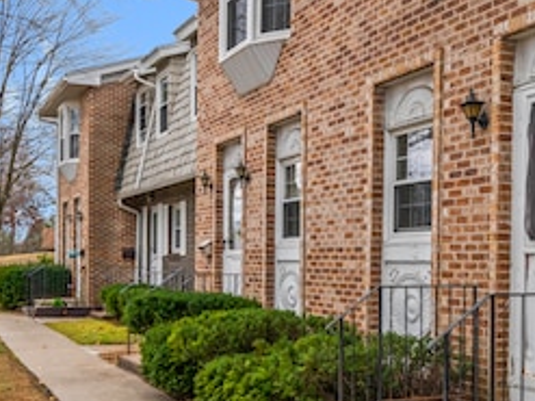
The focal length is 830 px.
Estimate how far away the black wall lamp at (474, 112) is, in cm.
596.1
